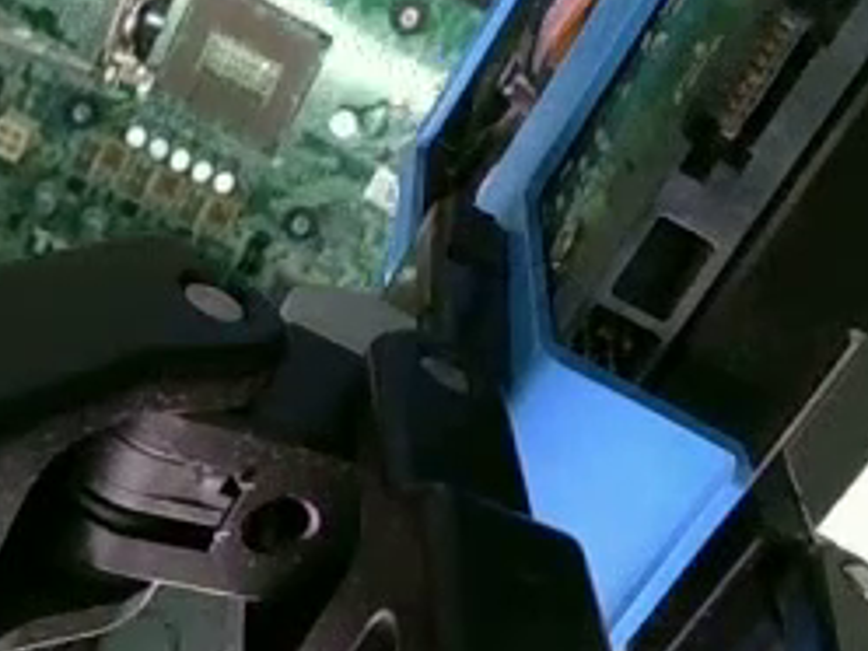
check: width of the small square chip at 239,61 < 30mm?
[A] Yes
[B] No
[B]
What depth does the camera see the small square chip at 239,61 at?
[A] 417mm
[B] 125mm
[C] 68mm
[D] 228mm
[A]
